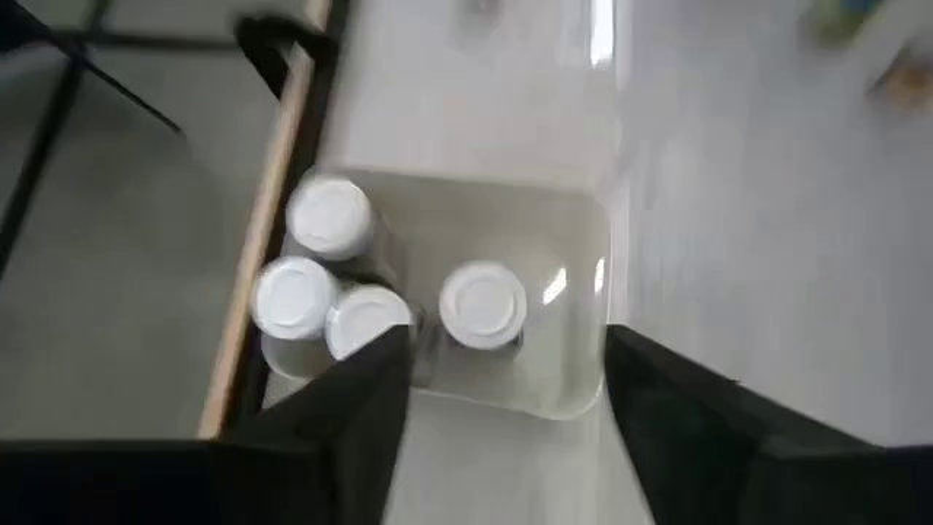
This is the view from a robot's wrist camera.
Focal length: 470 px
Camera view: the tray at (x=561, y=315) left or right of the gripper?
Right.
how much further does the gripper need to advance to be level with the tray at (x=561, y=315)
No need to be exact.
~21 centimeters.
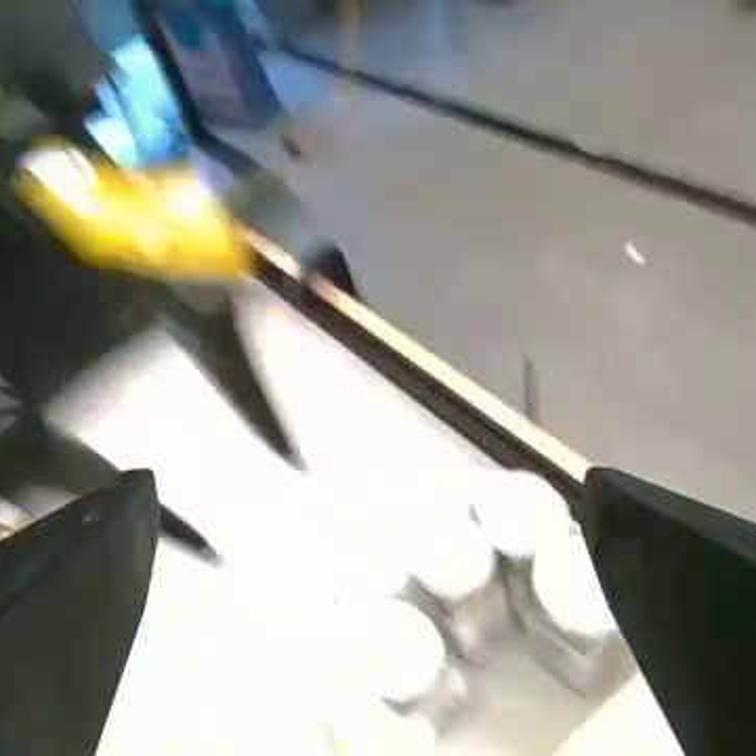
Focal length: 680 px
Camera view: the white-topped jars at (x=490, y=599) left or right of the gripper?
Right.
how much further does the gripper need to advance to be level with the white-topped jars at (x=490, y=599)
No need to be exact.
~22 centimeters.
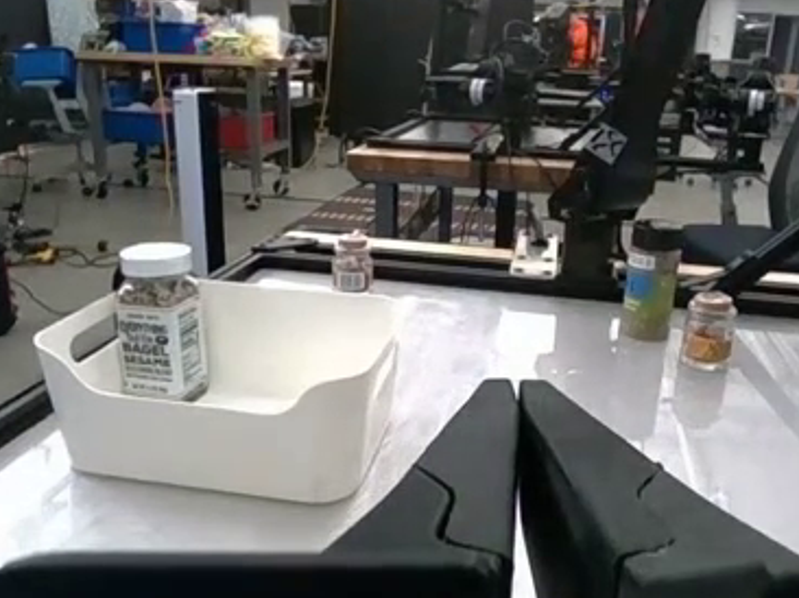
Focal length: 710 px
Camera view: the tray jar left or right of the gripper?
Left.
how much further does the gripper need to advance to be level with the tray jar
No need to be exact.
~25 centimeters.
